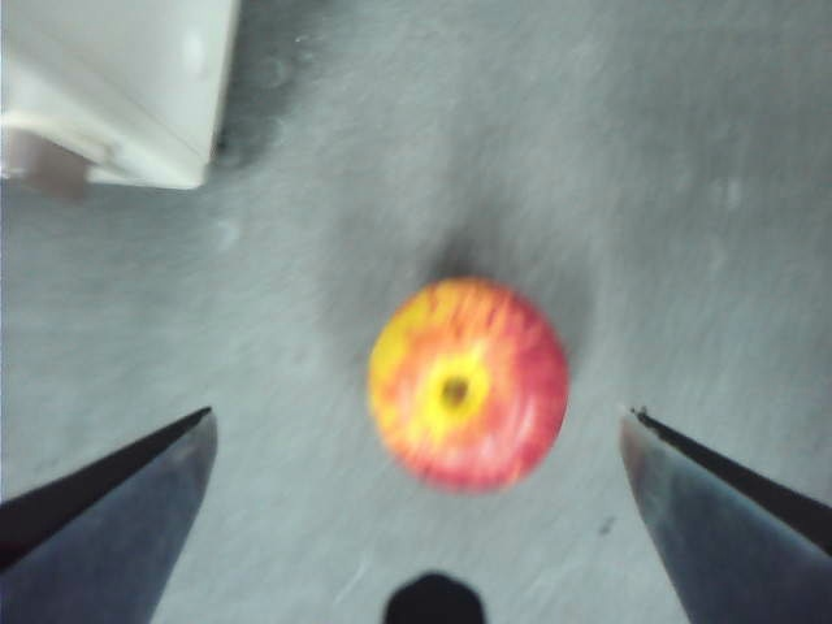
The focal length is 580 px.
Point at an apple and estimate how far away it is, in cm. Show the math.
Pixel: (469, 376)
Edges: (468, 278), (468, 490)
Size in pixels = 490 - 278 = 212 px
Physical size: about 7.6 cm
Distance = focal length * physical size / size in pixels = 580 * 7.6 / 212 = 20.8 cm
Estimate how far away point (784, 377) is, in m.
0.25
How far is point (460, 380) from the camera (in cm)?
20.1
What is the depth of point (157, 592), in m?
0.10
